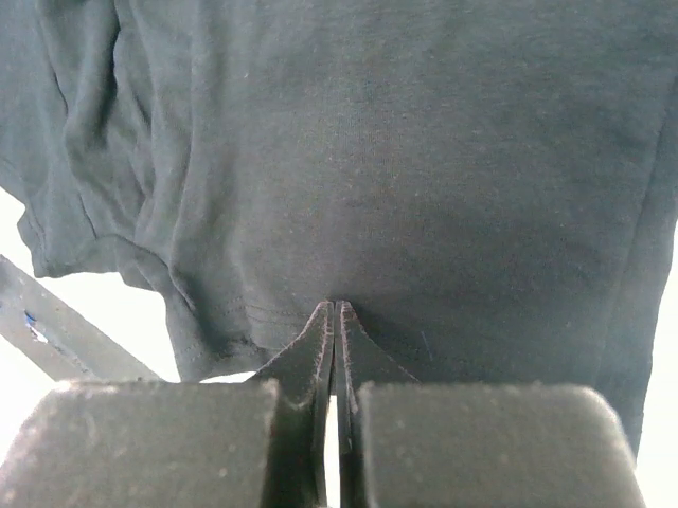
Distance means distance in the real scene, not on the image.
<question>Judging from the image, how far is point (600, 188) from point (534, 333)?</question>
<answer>approx 4.3 cm</answer>
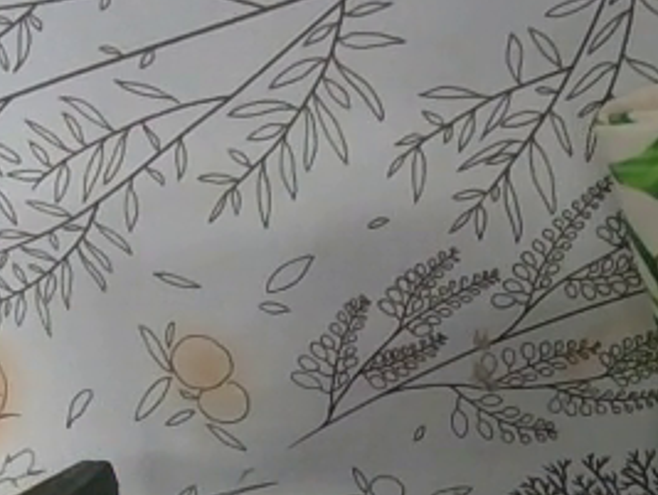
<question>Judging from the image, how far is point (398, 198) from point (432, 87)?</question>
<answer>approx 1.6 cm</answer>
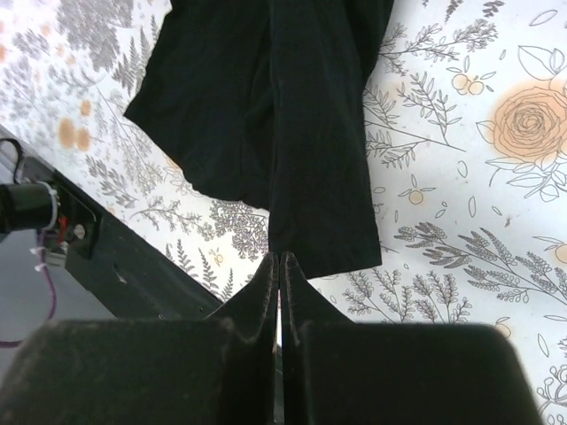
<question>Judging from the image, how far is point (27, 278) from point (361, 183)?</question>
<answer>approx 57.5 cm</answer>
